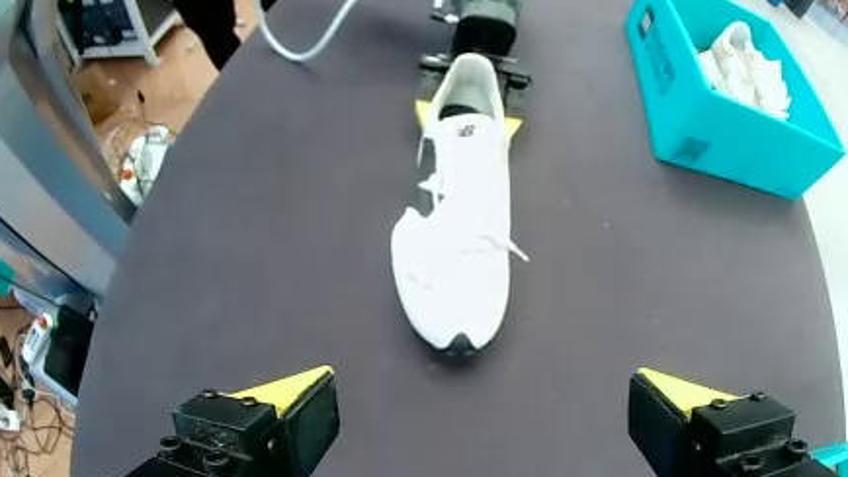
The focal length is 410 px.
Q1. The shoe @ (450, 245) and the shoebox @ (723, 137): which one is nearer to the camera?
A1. The shoe

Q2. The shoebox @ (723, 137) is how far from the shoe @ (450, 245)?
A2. Approximately 393 millimeters

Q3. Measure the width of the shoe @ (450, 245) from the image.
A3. Approximately 99 millimeters

